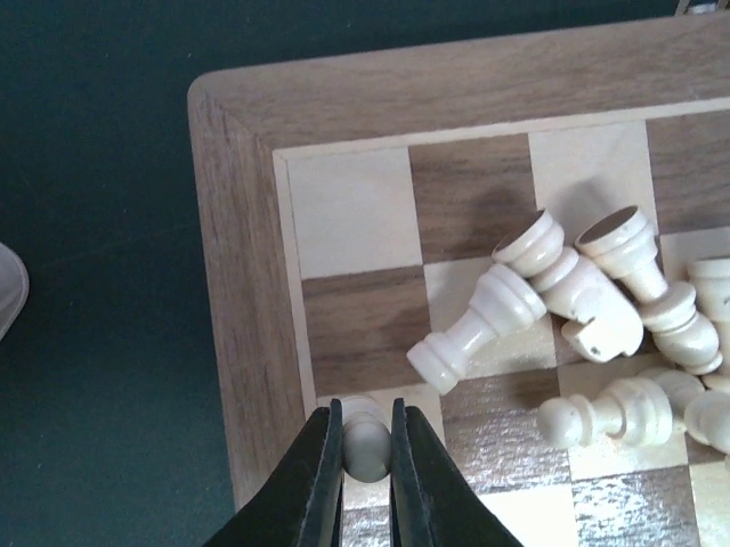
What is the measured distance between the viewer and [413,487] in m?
0.060

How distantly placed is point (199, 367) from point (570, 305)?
0.106 meters

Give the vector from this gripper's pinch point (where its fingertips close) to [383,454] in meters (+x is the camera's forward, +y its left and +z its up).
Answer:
(-0.010, -0.003, -0.001)

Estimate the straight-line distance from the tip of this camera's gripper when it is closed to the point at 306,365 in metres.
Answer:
0.025

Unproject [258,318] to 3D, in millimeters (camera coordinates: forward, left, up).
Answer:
(112, 27, -11)

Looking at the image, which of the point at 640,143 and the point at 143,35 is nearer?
the point at 640,143

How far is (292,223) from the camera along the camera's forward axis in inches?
4.40

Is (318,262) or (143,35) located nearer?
(318,262)

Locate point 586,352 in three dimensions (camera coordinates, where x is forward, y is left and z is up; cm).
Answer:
(10.3, -5.1, -1.8)

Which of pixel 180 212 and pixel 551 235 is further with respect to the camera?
pixel 180 212

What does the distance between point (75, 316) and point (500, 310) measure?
4.91 inches

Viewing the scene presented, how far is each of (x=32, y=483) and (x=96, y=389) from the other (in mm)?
35

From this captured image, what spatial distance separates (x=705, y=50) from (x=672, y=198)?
3.9 cm

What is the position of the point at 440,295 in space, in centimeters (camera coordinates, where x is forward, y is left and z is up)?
(11.2, -1.8, -0.5)

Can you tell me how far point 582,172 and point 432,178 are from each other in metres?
0.038

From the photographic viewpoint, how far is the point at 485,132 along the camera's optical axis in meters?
0.112

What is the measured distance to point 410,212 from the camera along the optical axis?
0.368ft

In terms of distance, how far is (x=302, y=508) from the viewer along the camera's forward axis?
0.055 m

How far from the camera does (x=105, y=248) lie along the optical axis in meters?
0.136

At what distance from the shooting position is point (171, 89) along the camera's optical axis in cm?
13.6

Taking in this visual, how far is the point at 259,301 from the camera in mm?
112

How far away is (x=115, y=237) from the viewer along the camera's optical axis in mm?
136

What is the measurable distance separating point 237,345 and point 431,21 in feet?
0.367

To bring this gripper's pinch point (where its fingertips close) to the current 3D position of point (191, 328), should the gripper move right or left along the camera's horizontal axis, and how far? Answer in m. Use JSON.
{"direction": "left", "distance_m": 0.054}

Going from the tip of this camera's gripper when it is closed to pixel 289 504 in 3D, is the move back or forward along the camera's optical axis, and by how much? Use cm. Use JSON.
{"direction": "back", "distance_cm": 4.0}
